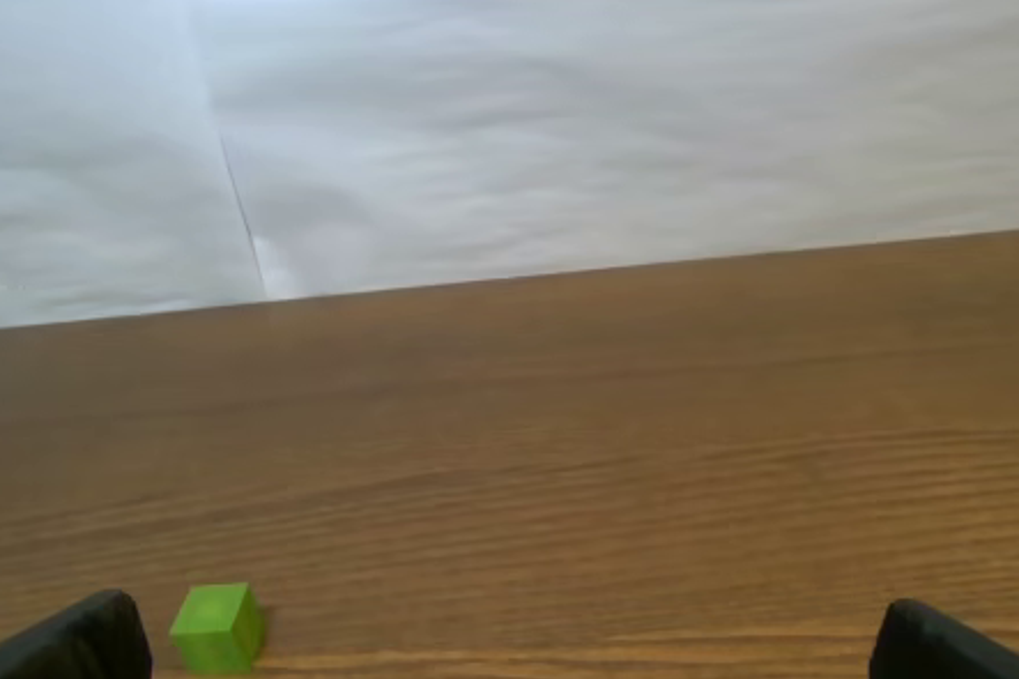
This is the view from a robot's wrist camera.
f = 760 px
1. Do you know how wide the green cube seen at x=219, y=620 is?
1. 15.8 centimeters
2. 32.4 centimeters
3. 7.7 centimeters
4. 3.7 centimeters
4
